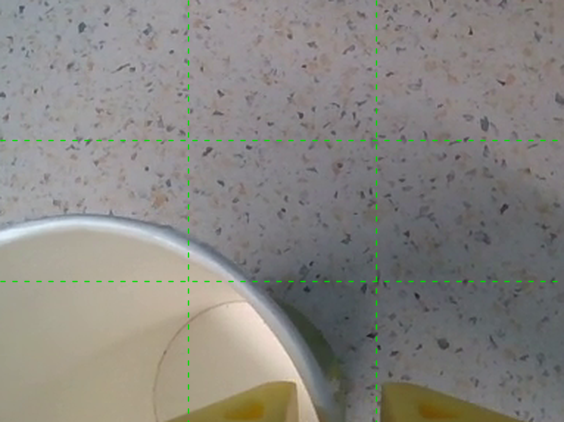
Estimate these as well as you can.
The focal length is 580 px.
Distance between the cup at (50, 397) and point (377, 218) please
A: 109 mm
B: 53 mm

A

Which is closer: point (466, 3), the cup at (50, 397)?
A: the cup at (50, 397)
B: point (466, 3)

A

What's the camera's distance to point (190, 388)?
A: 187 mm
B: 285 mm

A

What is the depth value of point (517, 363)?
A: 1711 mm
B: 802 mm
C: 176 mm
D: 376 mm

C

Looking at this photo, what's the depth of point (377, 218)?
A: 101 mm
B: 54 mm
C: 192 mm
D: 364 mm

C

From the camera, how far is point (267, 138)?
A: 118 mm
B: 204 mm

B

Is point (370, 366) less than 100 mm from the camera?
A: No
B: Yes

A

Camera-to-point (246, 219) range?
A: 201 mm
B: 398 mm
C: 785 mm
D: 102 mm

A

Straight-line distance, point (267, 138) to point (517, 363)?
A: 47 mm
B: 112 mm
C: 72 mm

B

